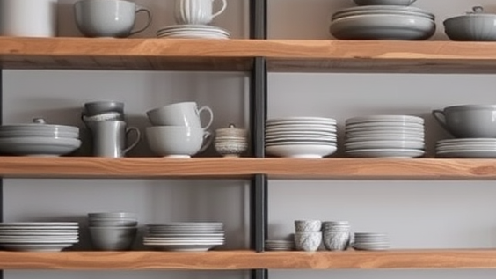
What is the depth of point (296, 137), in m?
3.73
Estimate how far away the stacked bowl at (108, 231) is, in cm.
377.5
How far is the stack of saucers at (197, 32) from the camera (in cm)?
371.1
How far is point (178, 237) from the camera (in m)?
3.73
